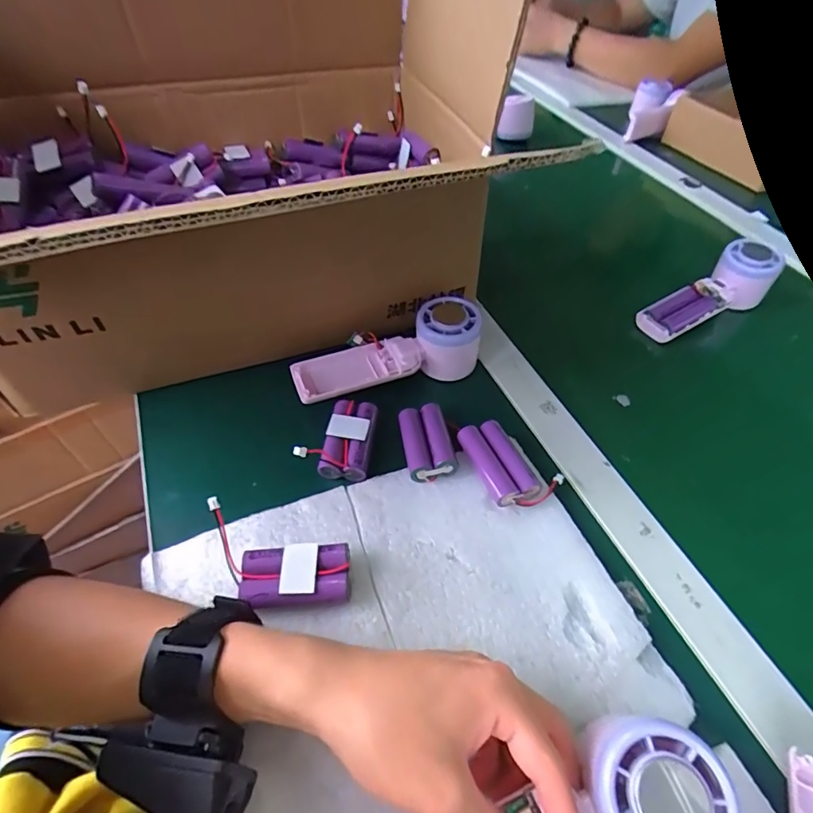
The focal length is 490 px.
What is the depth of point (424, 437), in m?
0.372
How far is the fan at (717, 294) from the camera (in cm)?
52.3
